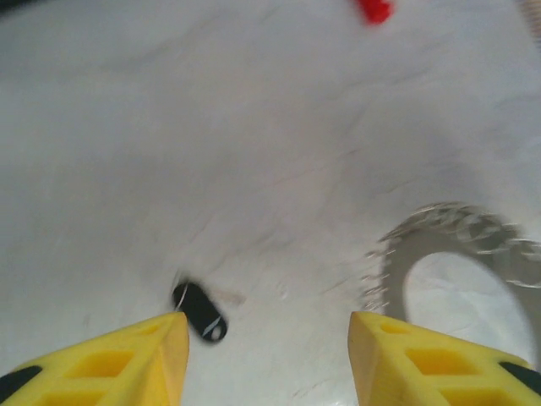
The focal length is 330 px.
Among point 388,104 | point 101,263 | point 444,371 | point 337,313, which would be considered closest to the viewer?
point 444,371

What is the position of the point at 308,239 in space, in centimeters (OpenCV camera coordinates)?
(3.6, 3.0, 28.1)

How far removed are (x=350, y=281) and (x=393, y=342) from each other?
8.70 inches

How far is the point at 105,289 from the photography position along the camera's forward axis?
0.699 ft

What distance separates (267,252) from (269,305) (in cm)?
4.1

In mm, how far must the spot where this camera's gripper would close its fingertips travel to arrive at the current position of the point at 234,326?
155

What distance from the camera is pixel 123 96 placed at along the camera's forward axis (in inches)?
10.14

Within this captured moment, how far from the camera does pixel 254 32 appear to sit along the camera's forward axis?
33.0cm

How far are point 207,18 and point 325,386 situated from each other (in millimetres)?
335

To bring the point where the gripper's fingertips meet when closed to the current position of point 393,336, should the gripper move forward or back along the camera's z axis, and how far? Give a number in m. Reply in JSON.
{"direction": "back", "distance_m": 0.019}

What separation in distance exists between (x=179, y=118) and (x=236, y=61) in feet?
0.29

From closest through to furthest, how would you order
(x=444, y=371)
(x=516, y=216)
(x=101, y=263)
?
(x=444, y=371) → (x=101, y=263) → (x=516, y=216)

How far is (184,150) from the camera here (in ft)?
0.86

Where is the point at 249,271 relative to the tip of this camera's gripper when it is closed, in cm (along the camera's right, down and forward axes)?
(-1.3, 1.6, 16.0)

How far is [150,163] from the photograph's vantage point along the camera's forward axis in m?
0.25

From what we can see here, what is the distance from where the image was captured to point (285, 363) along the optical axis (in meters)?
0.24

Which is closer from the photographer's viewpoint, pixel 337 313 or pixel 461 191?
pixel 337 313

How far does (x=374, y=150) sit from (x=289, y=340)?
207mm

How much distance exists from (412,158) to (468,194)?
85 mm

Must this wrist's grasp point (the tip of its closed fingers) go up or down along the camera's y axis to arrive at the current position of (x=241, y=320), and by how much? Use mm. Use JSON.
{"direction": "down", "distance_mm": 49}

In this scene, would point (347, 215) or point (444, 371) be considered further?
point (347, 215)

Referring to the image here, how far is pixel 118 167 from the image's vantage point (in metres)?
0.24

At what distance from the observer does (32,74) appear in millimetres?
236

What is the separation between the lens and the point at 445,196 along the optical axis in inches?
14.31

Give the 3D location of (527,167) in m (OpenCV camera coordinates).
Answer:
(0.354, -0.050, 0.444)

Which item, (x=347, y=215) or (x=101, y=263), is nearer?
(x=101, y=263)

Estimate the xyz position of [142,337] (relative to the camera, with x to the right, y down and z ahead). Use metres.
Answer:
(-0.028, 0.030, 0.074)
